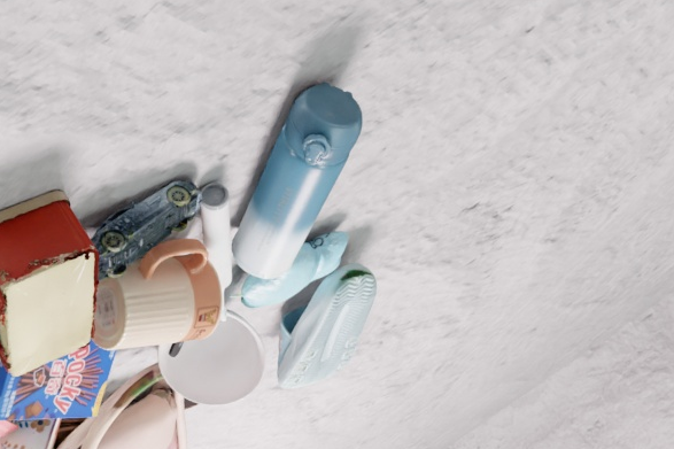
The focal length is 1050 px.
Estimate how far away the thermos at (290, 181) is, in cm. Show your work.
Edge pixels: (339, 88), (254, 276)
Actual size across the line of sight ≈ 18.4 cm
Size in pixels = √((339 − 254)² + (276 − 88)²) = 206 px
Depth = focal length × actual size / size in pixels = 1050 × 18.4 / 206 = 93.8 cm
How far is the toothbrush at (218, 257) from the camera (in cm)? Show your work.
Edge pixels: (214, 182), (223, 316)
Actual size across the line of sight ≈ 13.0 cm
Size in pixels = √((223 − 214)² + (316 − 182)²) = 134 px
Depth = focal length × actual size / size in pixels = 1050 × 13.0 / 134 = 101.9 cm
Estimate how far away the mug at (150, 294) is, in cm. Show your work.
Edge pixels: (95, 299), (223, 299)
Actual size across the line of sight ≈ 11.7 cm
Size in pixels = 223 − 95 = 128 px
Depth = focal length × actual size / size in pixels = 1050 × 11.7 / 128 = 96.0 cm
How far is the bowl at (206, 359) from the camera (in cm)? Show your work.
Edge pixels: (169, 386), (260, 337)
Actual size across the line of sight ≈ 11.4 cm
Size in pixels = √((260 − 169)² + (386 − 337)²) = 103 px
Depth = focal length × actual size / size in pixels = 1050 × 11.4 / 103 = 116.2 cm
